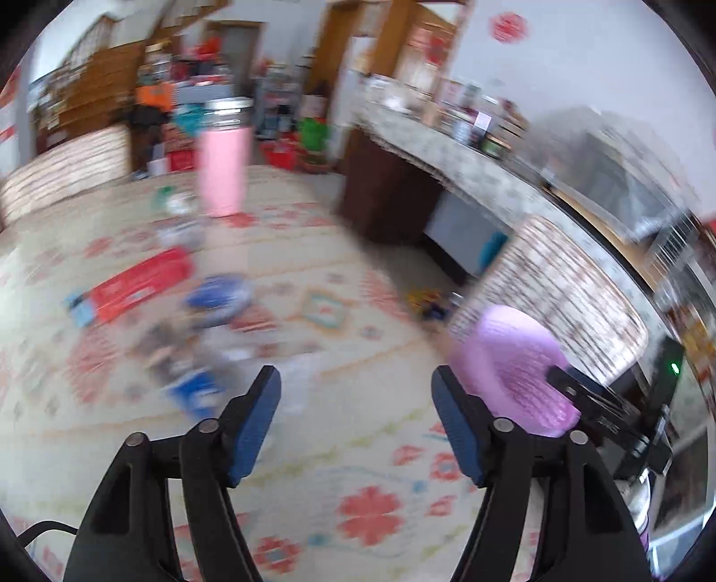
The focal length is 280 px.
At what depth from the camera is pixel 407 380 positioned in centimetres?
27.0

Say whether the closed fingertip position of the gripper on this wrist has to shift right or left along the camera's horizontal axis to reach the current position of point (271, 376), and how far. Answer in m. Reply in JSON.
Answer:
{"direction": "left", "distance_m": 0.034}

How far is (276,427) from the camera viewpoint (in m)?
0.20

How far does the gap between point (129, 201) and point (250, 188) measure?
0.817 ft

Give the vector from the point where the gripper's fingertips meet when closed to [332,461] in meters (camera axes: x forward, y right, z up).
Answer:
(0.064, -0.020, -0.098)

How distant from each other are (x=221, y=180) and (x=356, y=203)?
1.35 metres

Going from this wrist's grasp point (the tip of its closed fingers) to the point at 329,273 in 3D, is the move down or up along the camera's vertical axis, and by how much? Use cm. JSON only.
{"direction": "up", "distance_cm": 6.7}

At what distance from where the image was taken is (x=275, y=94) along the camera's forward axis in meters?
2.80

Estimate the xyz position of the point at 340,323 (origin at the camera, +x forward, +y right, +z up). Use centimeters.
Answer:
(30.2, -1.8, -2.8)

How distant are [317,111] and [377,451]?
145.71 inches

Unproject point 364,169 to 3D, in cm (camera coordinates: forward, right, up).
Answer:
(144.9, 4.5, 73.4)

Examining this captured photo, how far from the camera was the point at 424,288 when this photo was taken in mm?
1622

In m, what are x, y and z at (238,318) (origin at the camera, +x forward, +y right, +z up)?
(0.267, -0.123, -0.022)

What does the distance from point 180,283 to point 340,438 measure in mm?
246

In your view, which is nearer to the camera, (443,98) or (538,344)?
(538,344)

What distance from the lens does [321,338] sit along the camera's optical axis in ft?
0.92

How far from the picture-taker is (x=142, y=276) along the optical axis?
23.7 cm

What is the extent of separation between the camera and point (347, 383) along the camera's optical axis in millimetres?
251

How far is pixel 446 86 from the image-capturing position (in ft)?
4.43

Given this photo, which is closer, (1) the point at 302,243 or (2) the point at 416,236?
(1) the point at 302,243

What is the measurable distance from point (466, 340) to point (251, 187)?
18.08 inches

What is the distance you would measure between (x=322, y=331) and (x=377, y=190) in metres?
1.29

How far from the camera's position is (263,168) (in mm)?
552

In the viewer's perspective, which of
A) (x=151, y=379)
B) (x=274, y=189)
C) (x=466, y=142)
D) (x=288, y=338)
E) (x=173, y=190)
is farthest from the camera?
(x=466, y=142)

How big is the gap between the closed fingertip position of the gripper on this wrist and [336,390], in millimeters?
125

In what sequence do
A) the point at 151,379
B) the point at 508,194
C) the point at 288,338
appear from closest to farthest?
the point at 151,379 < the point at 288,338 < the point at 508,194
